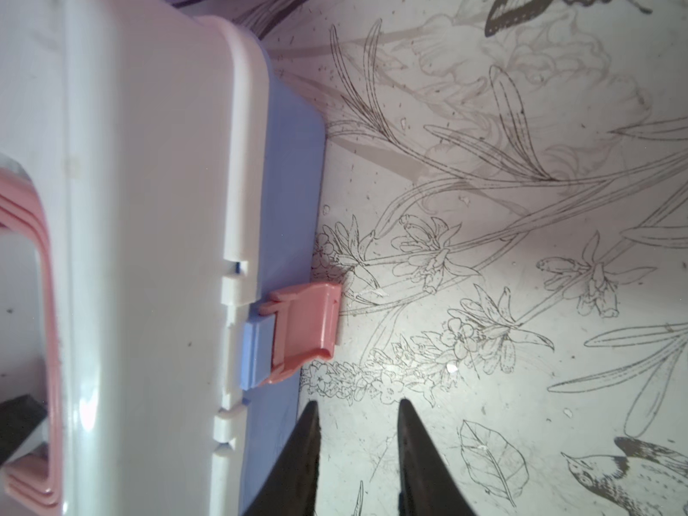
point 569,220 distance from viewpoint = 13.9 cm
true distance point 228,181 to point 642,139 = 18.1 cm
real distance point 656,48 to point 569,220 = 7.6 cm
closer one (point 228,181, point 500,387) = point 228,181
